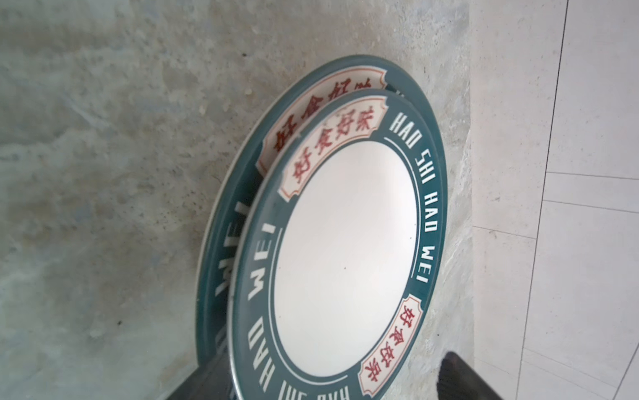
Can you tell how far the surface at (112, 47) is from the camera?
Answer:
8.7 centimetres.
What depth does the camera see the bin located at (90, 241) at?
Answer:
No bin in this image.
